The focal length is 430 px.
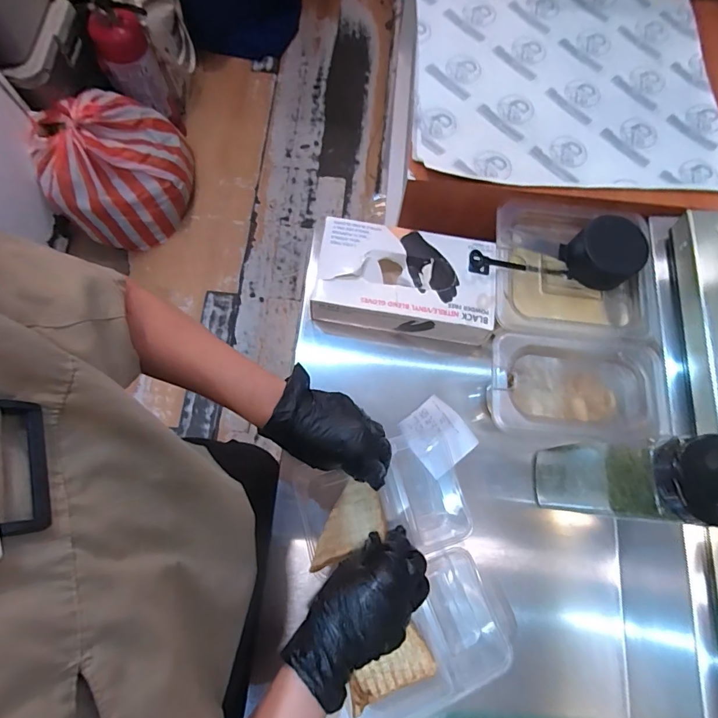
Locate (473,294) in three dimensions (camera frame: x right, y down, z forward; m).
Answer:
(0.131, -0.073, 0.488)

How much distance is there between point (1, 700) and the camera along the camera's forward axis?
14.3 centimetres

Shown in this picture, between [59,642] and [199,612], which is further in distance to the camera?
[199,612]

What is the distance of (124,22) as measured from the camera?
116.8 centimetres

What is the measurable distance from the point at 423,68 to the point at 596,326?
0.364 metres

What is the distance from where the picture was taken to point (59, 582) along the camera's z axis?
18.0 cm

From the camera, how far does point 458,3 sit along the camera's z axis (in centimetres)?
53.6

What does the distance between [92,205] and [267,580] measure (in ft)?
4.159

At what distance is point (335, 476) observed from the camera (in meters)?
0.482

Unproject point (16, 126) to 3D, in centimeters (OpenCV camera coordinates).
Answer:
(-92.9, -63.1, 116.0)

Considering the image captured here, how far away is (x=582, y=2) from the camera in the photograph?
55.4 cm

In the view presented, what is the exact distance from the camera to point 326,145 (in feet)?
5.357

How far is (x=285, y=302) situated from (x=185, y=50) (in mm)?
1015

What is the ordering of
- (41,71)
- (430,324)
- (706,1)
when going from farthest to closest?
(41,71)
(706,1)
(430,324)

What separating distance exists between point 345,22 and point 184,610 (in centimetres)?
214.5

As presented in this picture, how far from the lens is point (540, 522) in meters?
0.536

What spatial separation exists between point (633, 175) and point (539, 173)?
4.21 inches

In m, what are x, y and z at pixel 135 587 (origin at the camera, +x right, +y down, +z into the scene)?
(-0.111, 0.114, 0.212)

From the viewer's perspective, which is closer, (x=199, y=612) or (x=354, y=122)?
(x=199, y=612)

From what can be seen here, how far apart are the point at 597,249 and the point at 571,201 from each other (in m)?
0.067

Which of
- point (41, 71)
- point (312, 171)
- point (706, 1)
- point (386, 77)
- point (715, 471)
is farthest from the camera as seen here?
point (386, 77)

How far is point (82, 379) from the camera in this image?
218 mm

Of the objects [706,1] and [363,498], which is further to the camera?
[706,1]
